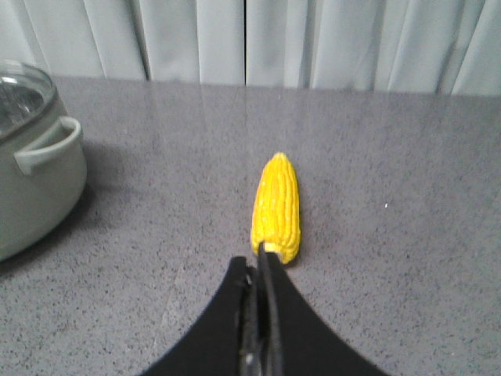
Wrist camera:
The pot near column 42, row 160 is located 30.8 centimeters from the end effector's fingertips.
Along the camera's viewing axis, the yellow corn cob near column 275, row 217 is 39.2 centimeters out.
With the gripper as reference, the yellow corn cob near column 275, row 217 sits to the right.
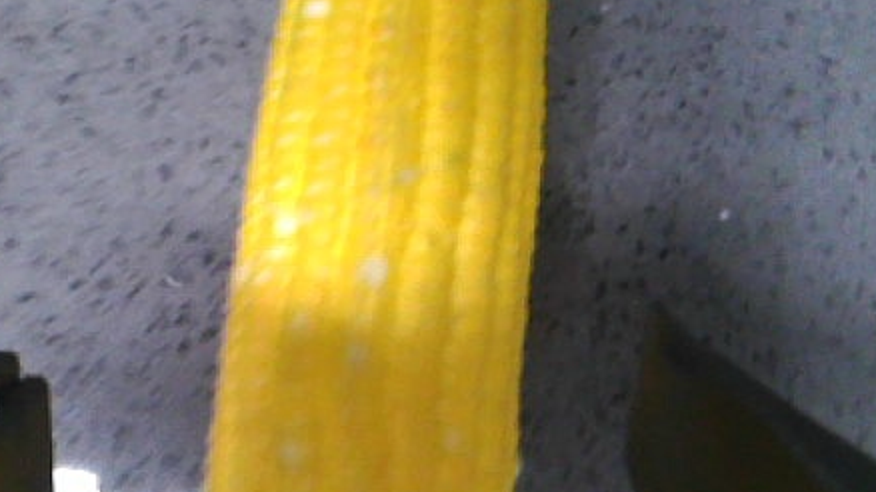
The yellow corn cob near column 367, row 449 is located 3.4 centimeters from the end effector's fingertips.
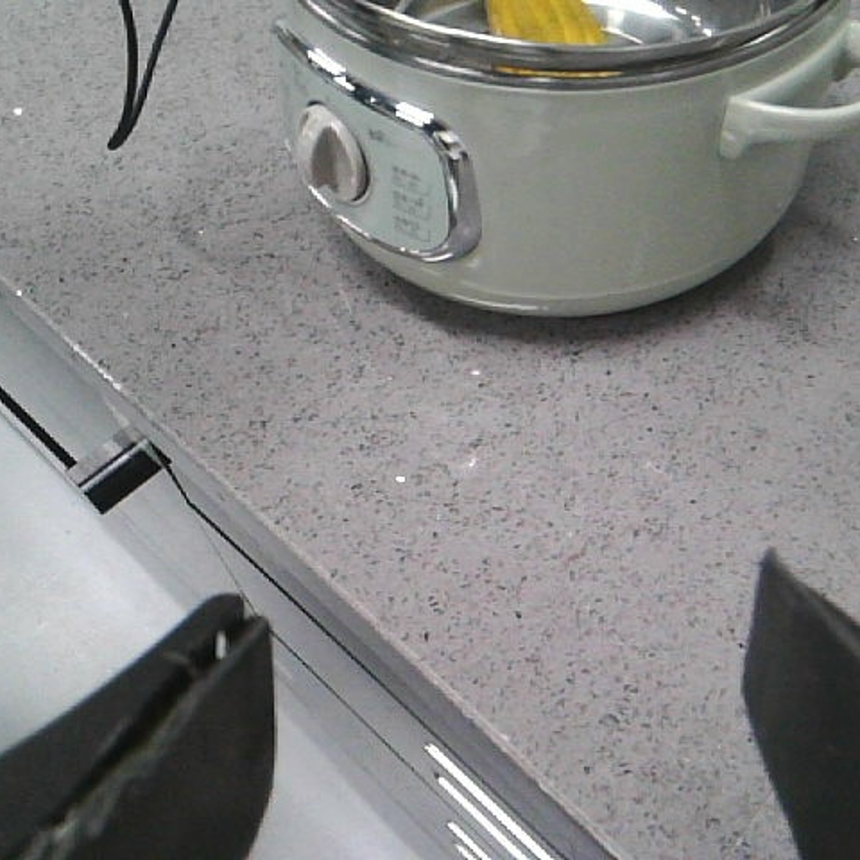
The knob near column 326, row 153 is located 27.0 centimeters from the end effector's fingertips.
